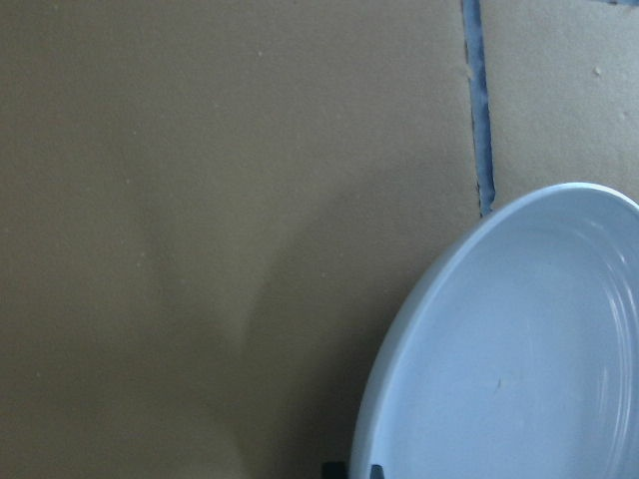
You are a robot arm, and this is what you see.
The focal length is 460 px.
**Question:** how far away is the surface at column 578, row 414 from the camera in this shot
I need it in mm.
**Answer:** 226 millimetres

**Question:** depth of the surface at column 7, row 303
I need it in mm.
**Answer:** 133 millimetres

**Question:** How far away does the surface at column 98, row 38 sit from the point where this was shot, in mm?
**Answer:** 142 millimetres

